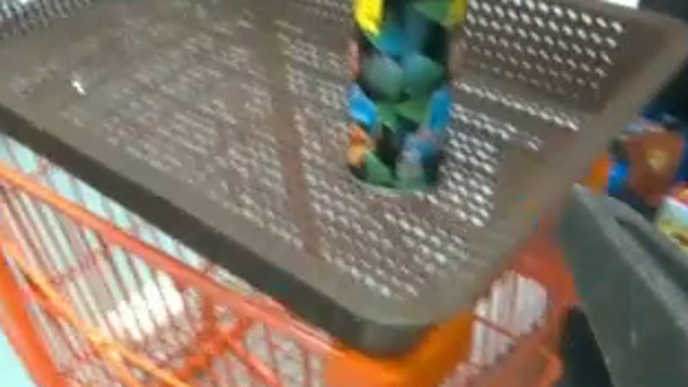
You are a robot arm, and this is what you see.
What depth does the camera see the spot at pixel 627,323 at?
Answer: The depth is 11.2 centimetres.
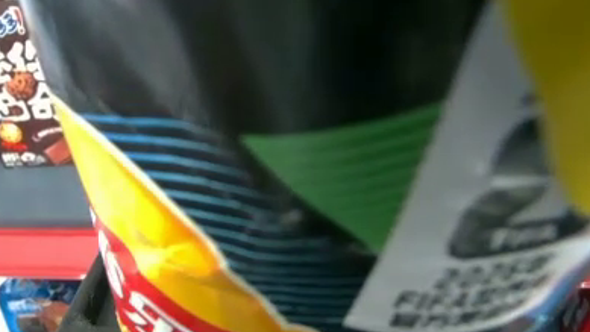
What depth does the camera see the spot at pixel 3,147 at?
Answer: The depth is 39.7 centimetres.
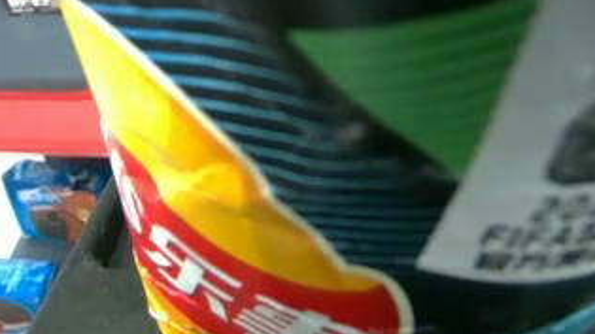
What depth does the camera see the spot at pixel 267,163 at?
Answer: The depth is 4.5 centimetres.
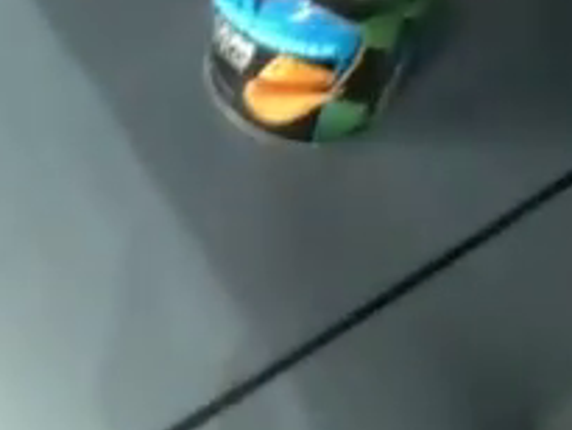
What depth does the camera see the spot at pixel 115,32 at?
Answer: The depth is 32.2 centimetres.
